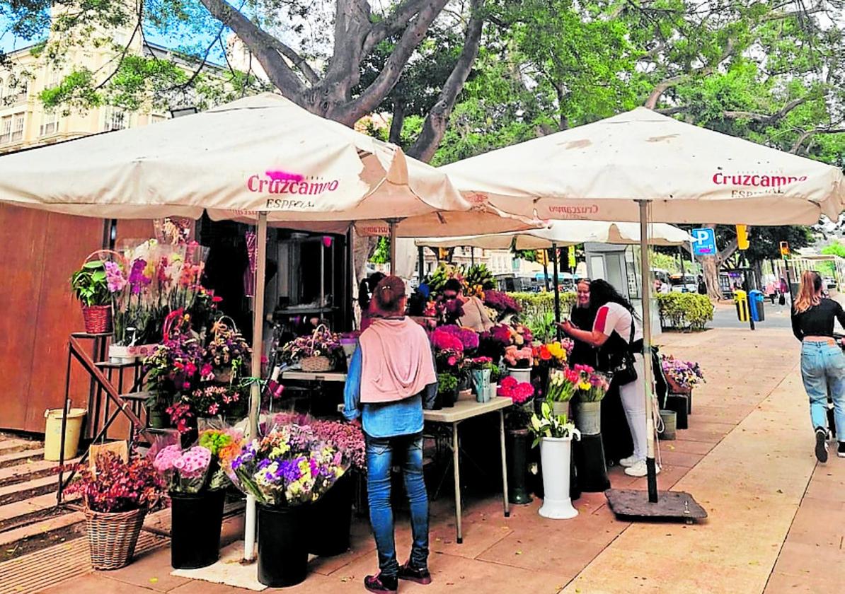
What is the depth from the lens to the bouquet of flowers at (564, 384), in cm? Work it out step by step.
Edges: (565, 367), (565, 401)
Actual size parallel to the image plane ~ 26.2 cm
Size in the image = 401 - 367 = 34 px
Focal length ~ 610 px
Distance = focal length * actual size / size in the image = 610 * 26.2 / 34 = 470.1 cm
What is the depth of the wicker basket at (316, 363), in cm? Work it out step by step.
Edges: (299, 364), (331, 363)
Actual size parallel to the image plane ~ 24.2 cm
Size in the image = sqrt((331 - 299)**2 + (364 - 363)**2) = 32 px
Distance = focal length * actual size / size in the image = 610 * 24.2 / 32 = 461.3 cm
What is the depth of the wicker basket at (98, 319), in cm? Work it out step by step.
Edges: (83, 319), (111, 319)
Actual size parallel to the image plane ~ 21.6 cm
Size in the image = 111 - 83 = 28 px
Distance = focal length * actual size / size in the image = 610 * 21.6 / 28 = 470.6 cm
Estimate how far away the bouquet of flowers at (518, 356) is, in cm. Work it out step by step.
Edges: (503, 357), (532, 357)
Actual size parallel to the image plane ~ 23.3 cm
Size in the image = 532 - 503 = 29 px
Distance = focal length * actual size / size in the image = 610 * 23.3 / 29 = 490.1 cm
